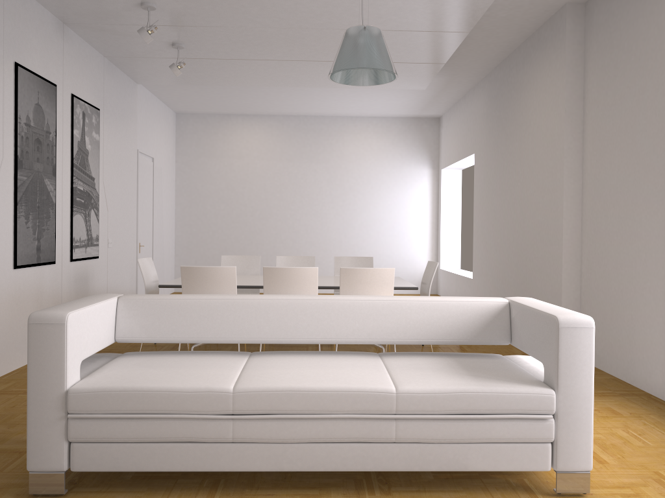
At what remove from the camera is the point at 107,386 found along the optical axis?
2.63 m

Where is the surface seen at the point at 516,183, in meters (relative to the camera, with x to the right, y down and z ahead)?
(2.23, -0.65, 6.98)

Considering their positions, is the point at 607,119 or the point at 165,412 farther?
the point at 607,119

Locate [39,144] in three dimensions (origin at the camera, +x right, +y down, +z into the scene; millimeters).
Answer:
(-2723, -856, 5348)

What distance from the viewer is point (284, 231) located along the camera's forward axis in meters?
11.3

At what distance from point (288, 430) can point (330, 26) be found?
14.5 ft

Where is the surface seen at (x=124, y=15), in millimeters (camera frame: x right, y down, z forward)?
(-2038, -2168, 5638)

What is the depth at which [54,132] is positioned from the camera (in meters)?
5.65

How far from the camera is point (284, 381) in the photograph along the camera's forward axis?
271 centimetres

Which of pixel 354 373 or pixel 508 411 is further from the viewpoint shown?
pixel 354 373

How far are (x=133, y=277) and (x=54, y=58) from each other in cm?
346

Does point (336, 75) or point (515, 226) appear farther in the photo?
point (515, 226)

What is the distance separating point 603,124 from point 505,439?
3635 mm

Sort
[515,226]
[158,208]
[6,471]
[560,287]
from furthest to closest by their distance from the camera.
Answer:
[158,208]
[515,226]
[560,287]
[6,471]

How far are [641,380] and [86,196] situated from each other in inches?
227

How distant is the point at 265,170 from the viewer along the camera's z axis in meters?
11.3

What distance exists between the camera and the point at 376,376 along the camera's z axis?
284 cm

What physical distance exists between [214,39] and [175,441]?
15.9 ft

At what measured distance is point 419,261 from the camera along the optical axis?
11.4 m

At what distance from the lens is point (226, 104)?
10.4 m

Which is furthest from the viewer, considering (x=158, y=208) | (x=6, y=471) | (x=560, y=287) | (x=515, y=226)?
(x=158, y=208)

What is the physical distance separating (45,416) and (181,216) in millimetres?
8896

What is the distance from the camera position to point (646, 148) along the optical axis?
15.0ft
